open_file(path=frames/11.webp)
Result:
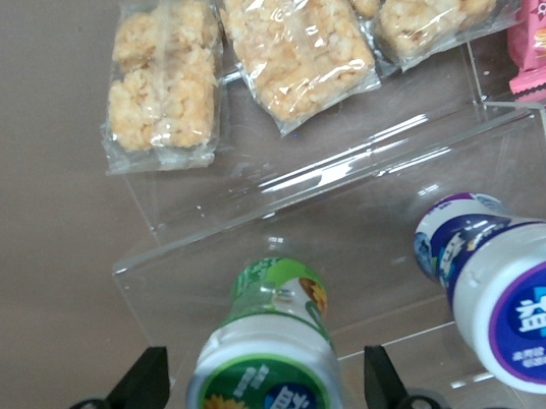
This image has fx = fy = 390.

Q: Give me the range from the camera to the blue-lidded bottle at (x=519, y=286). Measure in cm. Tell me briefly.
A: 11.4cm from the camera.
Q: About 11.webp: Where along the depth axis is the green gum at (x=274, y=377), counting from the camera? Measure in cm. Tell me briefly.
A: Maybe 12.8cm.
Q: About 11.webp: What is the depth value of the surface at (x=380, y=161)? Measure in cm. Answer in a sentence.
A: Its depth is about 27.6cm.
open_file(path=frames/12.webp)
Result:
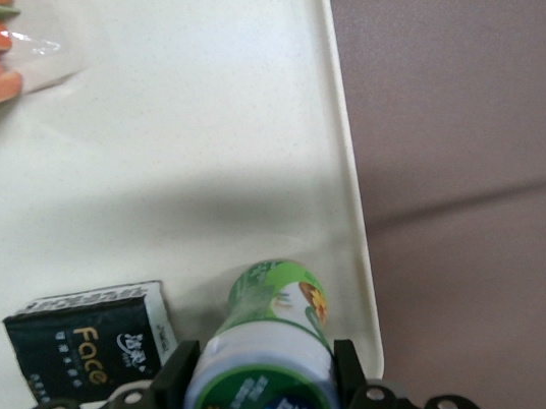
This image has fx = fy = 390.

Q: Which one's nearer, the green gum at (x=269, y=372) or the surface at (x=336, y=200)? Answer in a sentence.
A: The green gum at (x=269, y=372) is closer to the camera.
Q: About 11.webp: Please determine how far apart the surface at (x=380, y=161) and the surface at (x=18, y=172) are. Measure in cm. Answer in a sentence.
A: My estimate is 26.8cm.
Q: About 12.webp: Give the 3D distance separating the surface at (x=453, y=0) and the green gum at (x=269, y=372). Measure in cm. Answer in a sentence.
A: I'd say 17.9cm.
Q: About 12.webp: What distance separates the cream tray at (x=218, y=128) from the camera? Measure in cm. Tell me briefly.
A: Depth: 19.5cm.
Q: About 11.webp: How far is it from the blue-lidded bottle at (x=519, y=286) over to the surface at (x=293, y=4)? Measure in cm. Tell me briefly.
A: About 19.0cm, straight-line.
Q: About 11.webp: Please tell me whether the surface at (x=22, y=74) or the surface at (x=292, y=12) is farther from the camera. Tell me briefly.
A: the surface at (x=22, y=74)
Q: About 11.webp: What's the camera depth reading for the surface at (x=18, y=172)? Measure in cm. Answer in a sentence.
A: It's roughly 30.4cm from the lens.
